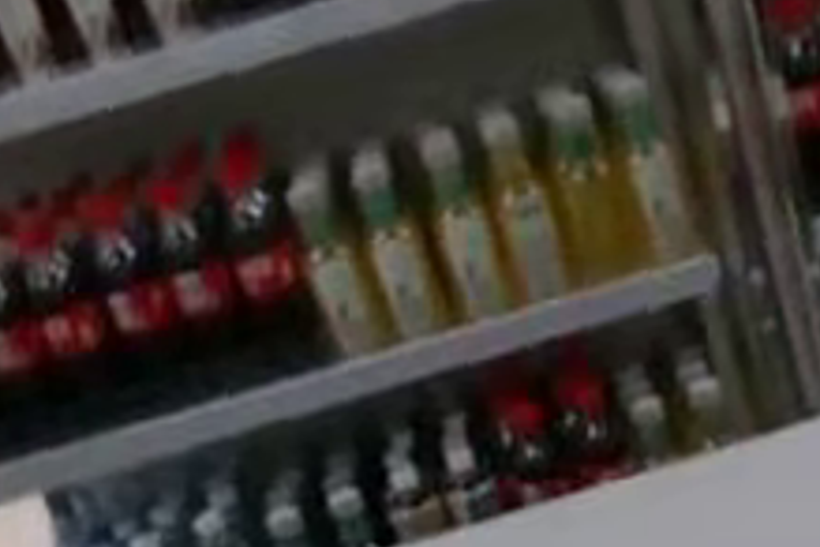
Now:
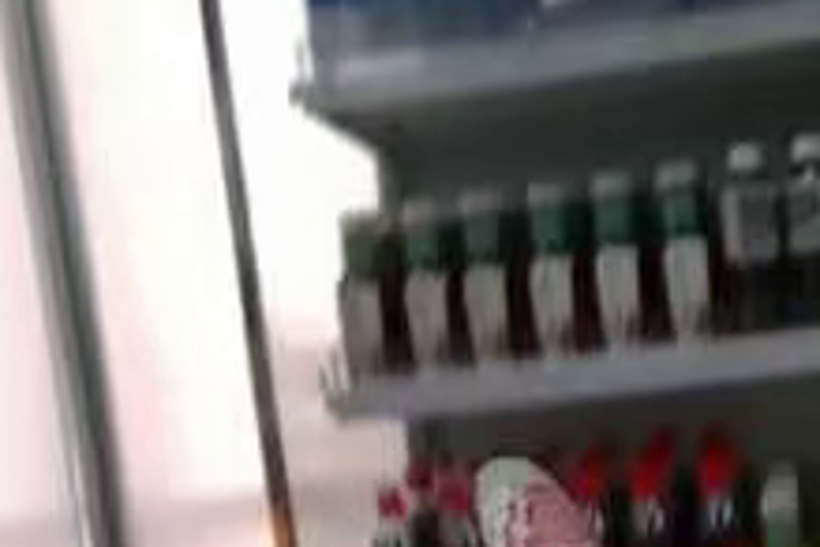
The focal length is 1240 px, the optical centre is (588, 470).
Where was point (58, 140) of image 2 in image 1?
out of view
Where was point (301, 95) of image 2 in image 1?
out of view
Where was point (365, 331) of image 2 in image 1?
out of view
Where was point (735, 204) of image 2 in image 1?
out of view
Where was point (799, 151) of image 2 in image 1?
out of view
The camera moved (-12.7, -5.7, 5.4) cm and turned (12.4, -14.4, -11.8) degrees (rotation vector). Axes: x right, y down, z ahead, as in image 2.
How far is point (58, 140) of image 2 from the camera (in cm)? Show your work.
In image 1: out of view, so can't triangulate
Depth by eye ~ 202.9 cm
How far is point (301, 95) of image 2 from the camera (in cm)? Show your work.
In image 1: out of view, so can't triangulate
Depth by eye ~ 136.4 cm
